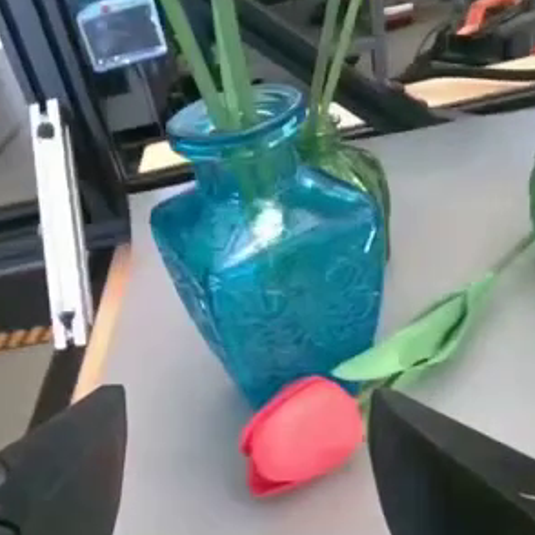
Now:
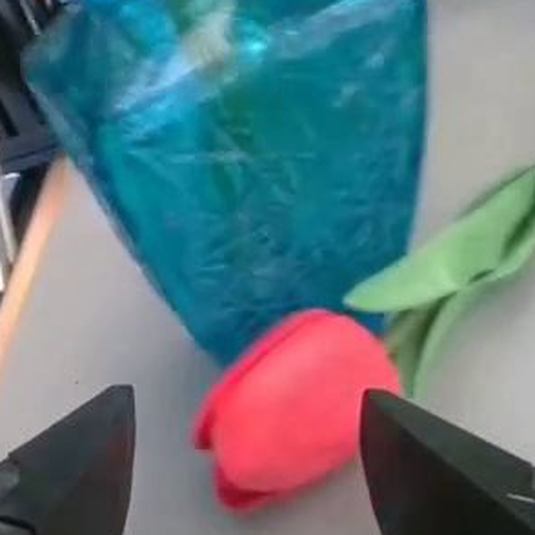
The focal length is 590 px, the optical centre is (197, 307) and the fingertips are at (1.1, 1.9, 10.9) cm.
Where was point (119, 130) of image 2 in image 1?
[217, 277]
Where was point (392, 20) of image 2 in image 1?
[365, 229]
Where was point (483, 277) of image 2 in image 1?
[421, 363]
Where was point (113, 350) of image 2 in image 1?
[172, 389]
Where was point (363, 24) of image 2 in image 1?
[350, 228]
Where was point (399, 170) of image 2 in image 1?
[368, 300]
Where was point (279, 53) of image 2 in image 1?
[304, 241]
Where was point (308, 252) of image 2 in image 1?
[313, 342]
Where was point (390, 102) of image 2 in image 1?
[363, 267]
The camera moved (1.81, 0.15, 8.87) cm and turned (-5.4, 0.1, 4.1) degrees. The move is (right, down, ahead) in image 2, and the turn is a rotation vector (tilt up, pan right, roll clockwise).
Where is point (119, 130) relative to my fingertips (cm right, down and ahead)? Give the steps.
Same point in image 1: (217, 277)
Lens distortion: small
Without the rotation = (217, 277) rotated by (5.4, -0.1, -4.1) degrees = (212, 220)
Shift in x = 212 - 119 = 93 px
Pixels from centre = 212 - 197 = 15 px
Depth = (focal length * move right - pixels from centre * move ahead) / shift = (590 * 1.81 - 15 * 8.87) / 93 = (1067.9 - 133.05) / 93 = 934.85 / 93 = 10.1 cm
Right of the camera = (x - centre x) * depth / focal length = (119 - 197) * 10.1 / 590 = -1.3 cm
Down from the camera = (y - centre y) * depth / focal length = (130 - 307) * 10.1 / 590 = -3.0 cm
Offset = (right, down, depth) - fingertips = (-1.3, -3.0, 10.1) - (1.1, 1.9, 10.9) = (-2.4, -4.9, -0.8) cm
Would the fingertips close on that exact spot? no
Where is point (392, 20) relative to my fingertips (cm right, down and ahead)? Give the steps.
Same point in image 1: (365, 229)
Lens distortion: small
Without the rotation = (365, 229) rotated by (5.4, -0.1, -4.1) degrees = (359, 160)
Shift in y = 160 - 20 = 140 px
Pixels from centre = 160 - 307 = -147 px
Depth = (focal length * move down - pixels from centre * move ahead) / shift = (590 * 0.15 - (-147) * 8.87) / 140 = (88.5 - (-1303.89)) / 140 = 1392.39 / 140 = 9.9 cm
Right of the camera = (x - centre x) * depth / focal length = (392 - 197) * 9.9 / 590 = 3.3 cm
Down from the camera = (y - centre y) * depth / focal length = (20 - 307) * 9.9 / 590 = -4.8 cm
Offset = (right, down, depth) - fingertips = (3.3, -4.8, 9.9) - (1.1, 1.9, 10.9) = (2.2, -6.7, -1.0) cm
Would the fingertips close on that exact spot? no
